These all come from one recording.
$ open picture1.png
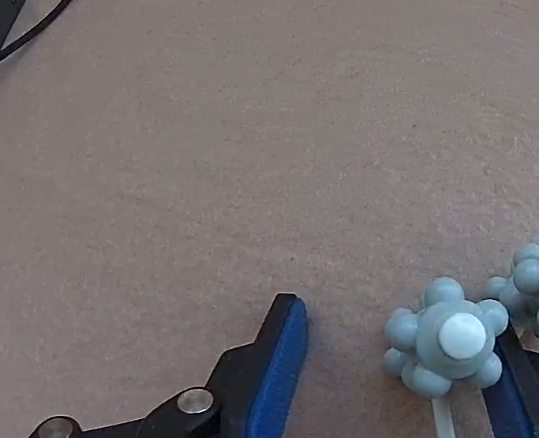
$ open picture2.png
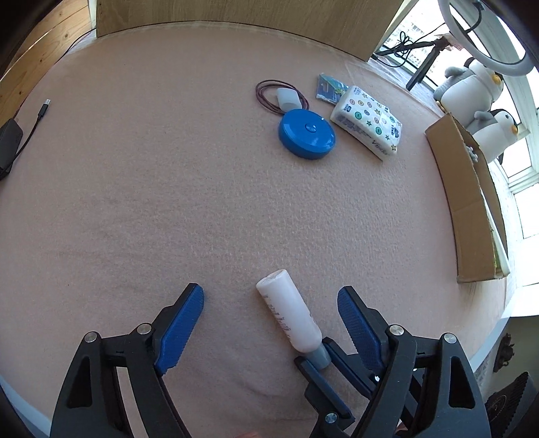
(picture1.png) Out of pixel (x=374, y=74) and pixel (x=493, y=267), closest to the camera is pixel (x=493, y=267).
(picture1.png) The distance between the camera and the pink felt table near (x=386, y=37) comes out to 6.4 inches.
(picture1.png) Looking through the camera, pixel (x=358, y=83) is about 6.2 inches away.
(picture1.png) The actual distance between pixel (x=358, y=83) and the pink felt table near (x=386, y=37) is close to 0.9 inches.
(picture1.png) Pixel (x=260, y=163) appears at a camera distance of 6.0 inches.
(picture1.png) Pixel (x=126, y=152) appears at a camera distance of 6.4 inches.
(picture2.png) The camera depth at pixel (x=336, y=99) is 7.8 inches.
